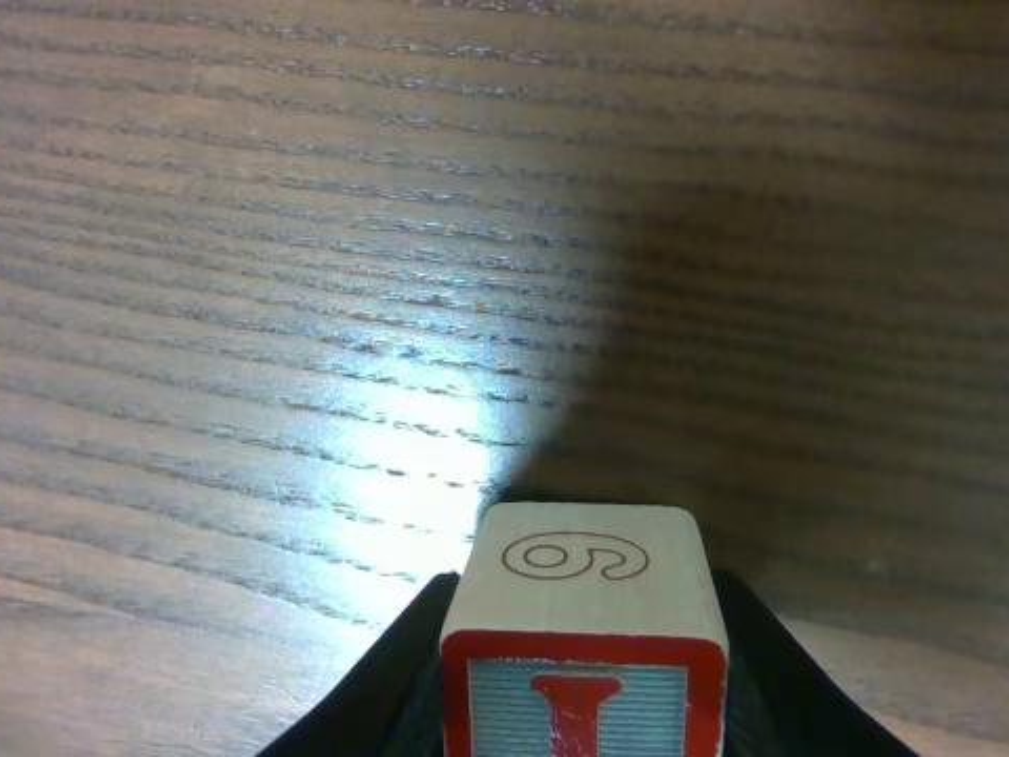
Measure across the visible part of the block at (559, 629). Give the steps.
True size ≈ 3.0 cm
Opposite edges: (444, 629), (724, 629)
Apparent size = 724 - 444 = 280 px
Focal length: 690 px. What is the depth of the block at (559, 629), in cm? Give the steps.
Depth = focal length · true size / apparent size = 690 · 3.0 / 280 = 7.4 cm
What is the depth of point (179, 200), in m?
0.10
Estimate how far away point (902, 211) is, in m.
0.08
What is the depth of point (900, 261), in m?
0.09
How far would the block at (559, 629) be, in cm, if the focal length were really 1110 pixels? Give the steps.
Depth = focal length · true size / apparent size = 1110 · 3.0 / 280 = 11.9 cm
